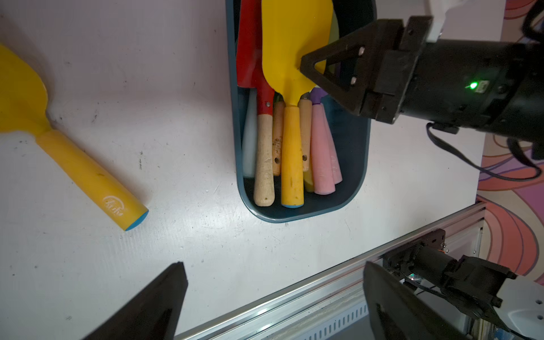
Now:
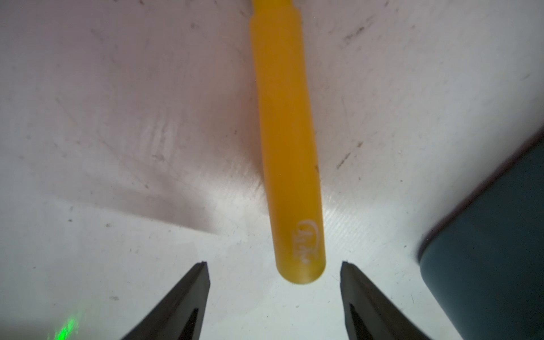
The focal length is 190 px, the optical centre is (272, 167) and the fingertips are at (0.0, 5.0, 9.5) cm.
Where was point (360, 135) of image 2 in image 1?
[137, 149]
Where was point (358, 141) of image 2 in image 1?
[139, 152]
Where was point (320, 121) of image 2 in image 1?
[110, 155]
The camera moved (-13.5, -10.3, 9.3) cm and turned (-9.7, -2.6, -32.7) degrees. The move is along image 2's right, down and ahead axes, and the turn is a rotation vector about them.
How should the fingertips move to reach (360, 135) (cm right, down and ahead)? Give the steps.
In image 1: (137, 149)
Lens distortion: small
Corrected for the turn = (137, 149) rotated by (9.7, 2.6, 32.7) degrees = (182, 47)
Parallax in x = 182 - 360 = -178 px
Pixels from centre = 182 - 272 = -90 px
Depth = (focal length * move right - pixels from centre * move ahead) / parallax = (190 * (-13.5) - (-90) * 9.3) / (-178) = (-2565 - (-837)) / (-178) = -1728 / (-178) = 9.7 cm
Right of the camera = (x - centre x) * depth / focal length = (360 - 272) * 9.7 / 190 = 4.5 cm
Down from the camera = (y - centre y) * depth / focal length = (135 - 167) * 9.7 / 190 = -1.6 cm
From the fingertips = (right, down, depth) - fingertips = (4.5, -1.6, 9.7) - (0.0, 5.0, 9.5) = (4.5, -6.6, 0.2) cm
Would closing now pinch that exact spot? no
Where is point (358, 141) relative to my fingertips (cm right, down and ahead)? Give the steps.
In image 1: (139, 152)
Lens distortion: small
Corrected for the turn = (139, 152) rotated by (9.7, 2.6, 32.7) degrees = (182, 51)
Parallax in x = 182 - 358 = -176 px
Pixels from centre = 182 - 272 = -90 px
Depth = (focal length * move right - pixels from centre * move ahead) / parallax = (190 * (-13.5) - (-90) * 9.3) / (-176) = (-2565 - (-837)) / (-176) = -1728 / (-176) = 9.8 cm
Right of the camera = (x - centre x) * depth / focal length = (358 - 272) * 9.8 / 190 = 4.4 cm
Down from the camera = (y - centre y) * depth / focal length = (141 - 167) * 9.8 / 190 = -1.3 cm
From the fingertips = (right, down, depth) - fingertips = (4.4, -1.3, 9.8) - (0.0, 5.0, 9.5) = (4.4, -6.3, 0.3) cm
Would closing now pinch that exact spot? no
